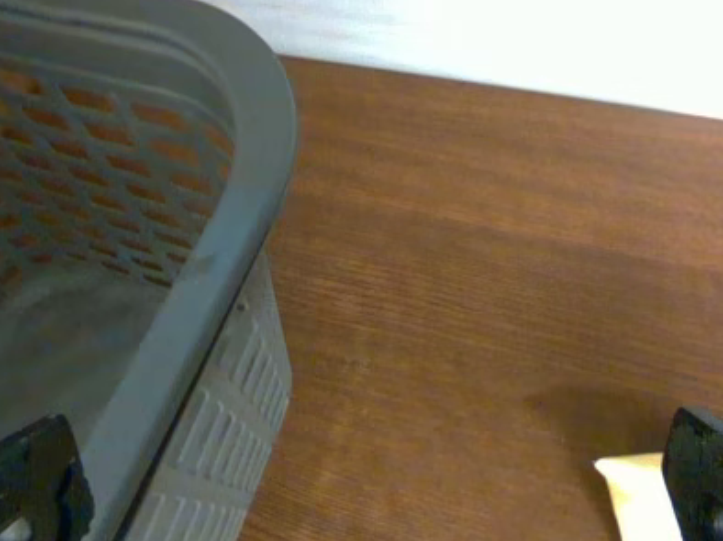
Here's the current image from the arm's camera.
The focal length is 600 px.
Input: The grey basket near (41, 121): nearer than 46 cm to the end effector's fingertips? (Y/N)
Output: Y
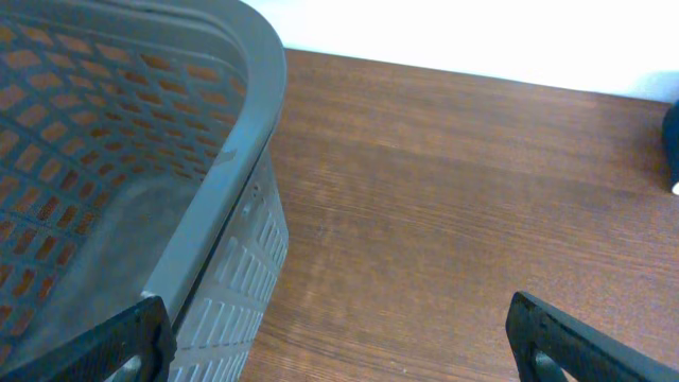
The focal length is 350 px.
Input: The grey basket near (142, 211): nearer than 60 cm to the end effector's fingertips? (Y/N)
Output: Y
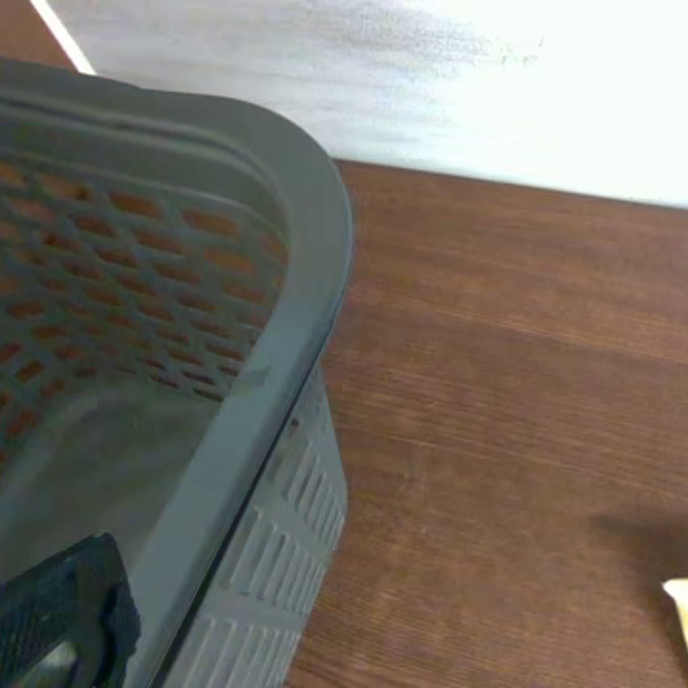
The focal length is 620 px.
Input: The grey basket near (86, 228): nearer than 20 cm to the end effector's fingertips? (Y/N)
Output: N
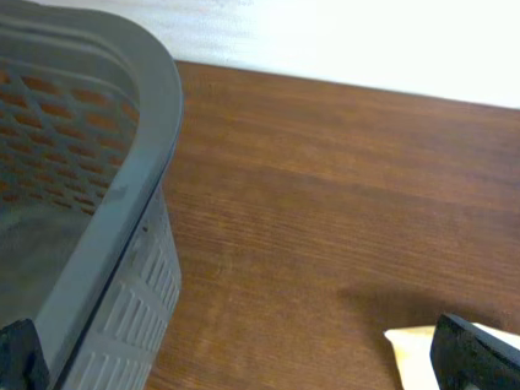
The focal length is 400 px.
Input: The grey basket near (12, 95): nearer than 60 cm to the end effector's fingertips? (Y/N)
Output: Y
